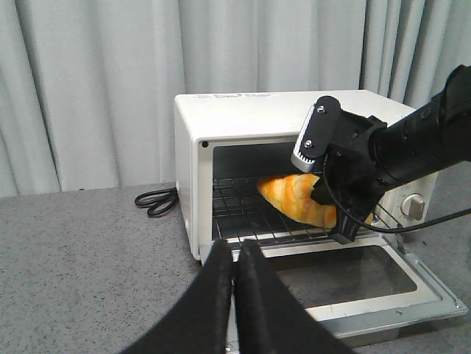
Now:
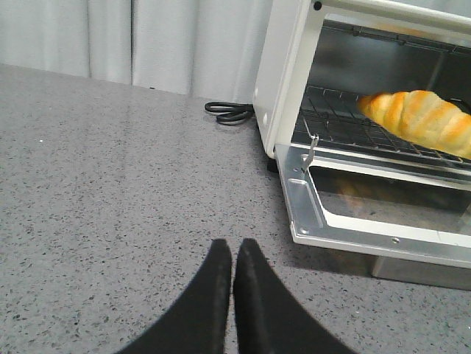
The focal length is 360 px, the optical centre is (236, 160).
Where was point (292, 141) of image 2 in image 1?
[213, 238]
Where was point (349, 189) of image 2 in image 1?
hidden
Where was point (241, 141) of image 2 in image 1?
[173, 235]
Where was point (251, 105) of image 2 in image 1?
[177, 189]
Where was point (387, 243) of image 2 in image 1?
hidden
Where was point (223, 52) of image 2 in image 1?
[141, 144]
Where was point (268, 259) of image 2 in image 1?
out of view
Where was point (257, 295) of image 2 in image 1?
on the gripper
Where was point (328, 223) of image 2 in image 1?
hidden
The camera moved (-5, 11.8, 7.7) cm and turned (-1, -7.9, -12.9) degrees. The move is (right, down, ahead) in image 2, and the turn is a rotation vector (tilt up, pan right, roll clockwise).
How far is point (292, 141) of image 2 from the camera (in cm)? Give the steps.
Same point in image 1: (213, 238)
Lens distortion: small
Without the rotation = (213, 238) rotated by (1, 7.9, 12.9) degrees = (246, 230)
Parallax in y = 230 − 141 = 89 px
Pixels from centre = 230 − 160 = 70 px
Depth = (focal length × move down − pixels from centre × move ahead) / parallax = (360 × 11.8 − 70 × 7.7) / 89 = (4248 − 539) / 89 = 3709 / 89 = 41.7 cm
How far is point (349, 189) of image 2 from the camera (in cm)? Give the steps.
Same point in image 1: hidden, so can't triangulate
Estimated depth ≈ 42.5 cm
